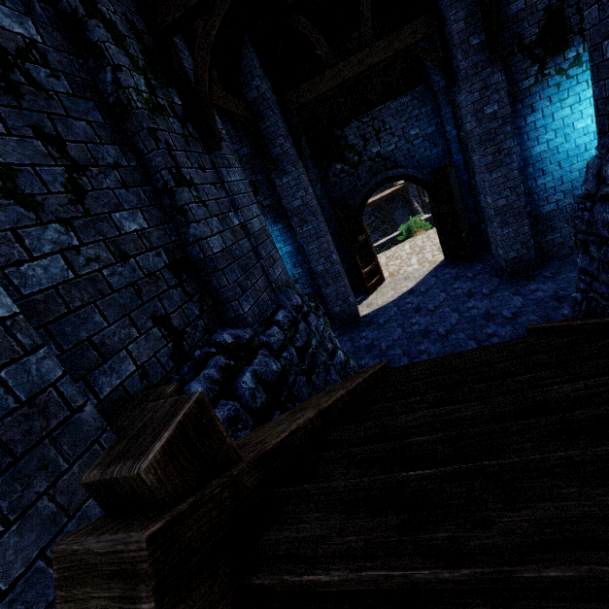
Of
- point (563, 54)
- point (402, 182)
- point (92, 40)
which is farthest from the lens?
point (402, 182)

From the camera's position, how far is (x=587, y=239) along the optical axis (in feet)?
13.2

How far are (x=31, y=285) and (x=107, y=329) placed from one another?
521 millimetres

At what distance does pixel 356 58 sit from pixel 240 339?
842 centimetres

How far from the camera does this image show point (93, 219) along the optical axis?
241cm

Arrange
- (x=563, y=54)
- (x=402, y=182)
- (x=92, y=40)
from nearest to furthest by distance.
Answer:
1. (x=92, y=40)
2. (x=563, y=54)
3. (x=402, y=182)

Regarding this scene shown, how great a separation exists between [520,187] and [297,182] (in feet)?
19.2

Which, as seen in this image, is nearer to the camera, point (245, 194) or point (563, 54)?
point (245, 194)

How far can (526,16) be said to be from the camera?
22.6 feet

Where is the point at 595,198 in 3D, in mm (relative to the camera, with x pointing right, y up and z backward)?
(3514, 1278, -3725)

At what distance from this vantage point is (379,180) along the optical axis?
11.2 m

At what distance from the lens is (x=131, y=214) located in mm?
2790

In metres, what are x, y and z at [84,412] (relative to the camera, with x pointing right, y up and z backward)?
(-1.17, -0.57, -1.66)

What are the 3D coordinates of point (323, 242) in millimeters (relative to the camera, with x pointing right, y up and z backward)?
(591, 1895, -9441)

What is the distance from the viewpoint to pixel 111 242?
98.3 inches

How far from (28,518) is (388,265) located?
14427mm

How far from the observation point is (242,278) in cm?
372

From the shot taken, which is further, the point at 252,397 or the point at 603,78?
the point at 603,78

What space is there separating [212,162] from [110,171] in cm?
155

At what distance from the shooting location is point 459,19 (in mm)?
6908

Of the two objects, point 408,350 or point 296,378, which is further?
point 408,350

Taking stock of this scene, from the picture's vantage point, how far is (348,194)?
11869 mm

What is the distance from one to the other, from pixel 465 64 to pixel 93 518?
392 inches
